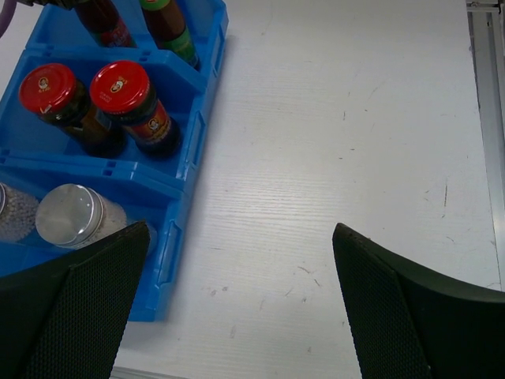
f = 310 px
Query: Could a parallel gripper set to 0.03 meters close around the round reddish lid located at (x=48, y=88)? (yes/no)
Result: No
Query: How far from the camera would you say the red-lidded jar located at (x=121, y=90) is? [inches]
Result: 13.1
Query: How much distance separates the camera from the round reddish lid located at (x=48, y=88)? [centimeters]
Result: 34.3
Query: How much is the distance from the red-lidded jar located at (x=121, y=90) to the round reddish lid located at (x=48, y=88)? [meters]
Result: 0.088
